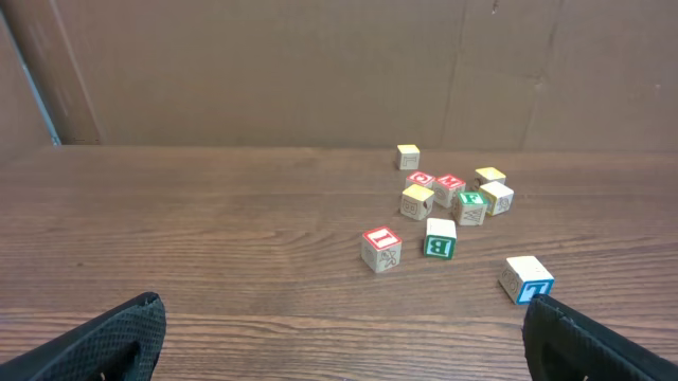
**After the wrist spins the camera 360 degrees about its viewing axis, where does the green-print cube at [441, 231] appear, left or right?**
Right.

**If the gripper closed right now aiming at the yellow-topped cube at [417, 195], on which side of the gripper, from the camera's view, would the yellow-topped cube at [417, 195] be left behind, right or left?**
Right.

**Nudging the green-print cube at [441, 231] so it sits further from the image's vertical centre line means moving it which way, right or left?**
Right.

